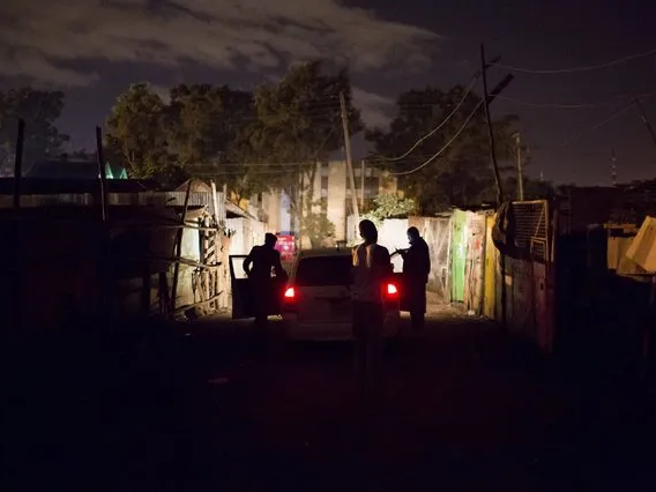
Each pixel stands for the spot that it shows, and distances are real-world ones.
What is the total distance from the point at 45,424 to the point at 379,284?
12.4 feet

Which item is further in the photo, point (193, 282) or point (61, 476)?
point (193, 282)

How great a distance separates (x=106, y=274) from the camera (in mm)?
12097

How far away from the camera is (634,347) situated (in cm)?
904

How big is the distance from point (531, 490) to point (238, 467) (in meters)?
2.25

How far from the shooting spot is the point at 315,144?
53.8 metres

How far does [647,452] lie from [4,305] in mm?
9144

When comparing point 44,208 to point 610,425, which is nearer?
point 610,425

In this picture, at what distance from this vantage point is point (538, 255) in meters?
11.8

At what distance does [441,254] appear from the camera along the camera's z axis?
76.9 feet

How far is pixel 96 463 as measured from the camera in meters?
5.81

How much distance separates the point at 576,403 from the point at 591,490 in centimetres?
294

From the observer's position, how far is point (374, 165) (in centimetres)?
5367

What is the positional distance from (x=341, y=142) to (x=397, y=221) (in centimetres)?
2183

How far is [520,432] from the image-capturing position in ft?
21.9

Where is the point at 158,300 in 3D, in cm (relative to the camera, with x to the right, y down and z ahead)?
(-349, 113, 1469)

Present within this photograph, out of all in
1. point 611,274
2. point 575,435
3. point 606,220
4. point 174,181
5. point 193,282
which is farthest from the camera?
point 174,181

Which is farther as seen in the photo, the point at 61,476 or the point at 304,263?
the point at 304,263

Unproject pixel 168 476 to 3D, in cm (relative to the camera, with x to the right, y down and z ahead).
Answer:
(-122, 176, 546)

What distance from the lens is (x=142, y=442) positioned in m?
6.37

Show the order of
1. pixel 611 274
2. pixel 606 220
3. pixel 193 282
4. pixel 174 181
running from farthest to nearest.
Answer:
1. pixel 174 181
2. pixel 193 282
3. pixel 606 220
4. pixel 611 274

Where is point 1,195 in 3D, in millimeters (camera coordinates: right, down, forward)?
(-10081, -1553, 22098)

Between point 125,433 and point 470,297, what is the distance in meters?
12.9
